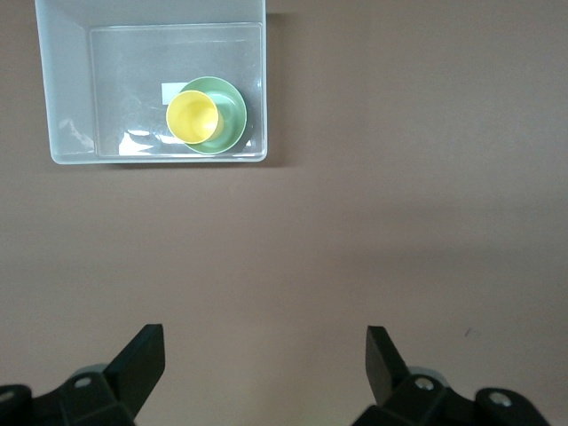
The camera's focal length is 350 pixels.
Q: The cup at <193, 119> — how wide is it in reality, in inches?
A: Somewhere near 3.0 in.
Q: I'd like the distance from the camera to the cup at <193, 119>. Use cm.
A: I'd say 52.2 cm.
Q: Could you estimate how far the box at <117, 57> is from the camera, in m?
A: Approximately 0.572 m.
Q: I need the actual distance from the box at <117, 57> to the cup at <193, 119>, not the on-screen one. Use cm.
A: It's about 19.3 cm.
